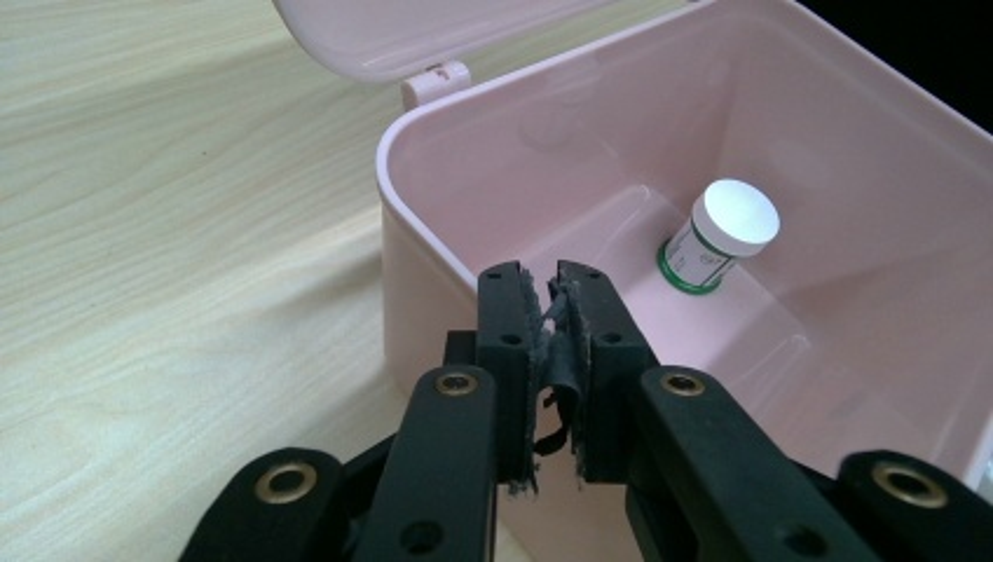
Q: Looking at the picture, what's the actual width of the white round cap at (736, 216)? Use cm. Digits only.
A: 3.7
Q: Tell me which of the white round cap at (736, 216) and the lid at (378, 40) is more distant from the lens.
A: white round cap
